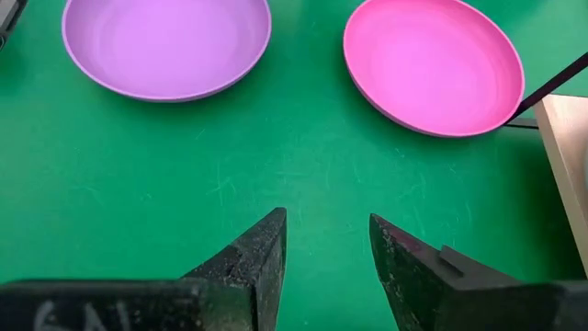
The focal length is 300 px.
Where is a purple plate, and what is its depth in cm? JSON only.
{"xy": [163, 51], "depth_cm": 29.6}
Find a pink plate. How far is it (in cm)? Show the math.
Location: (432, 56)
Endpoints: (349, 68), (522, 68)
Apparent size = 522 - 349 = 173 px
Actual size ≈ 18.3 cm
Distance = focal length * actual size / apparent size = 300 * 18.3 / 173 = 31.7 cm
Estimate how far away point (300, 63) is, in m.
0.314
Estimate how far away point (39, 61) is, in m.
0.282
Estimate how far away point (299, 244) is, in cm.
24.3
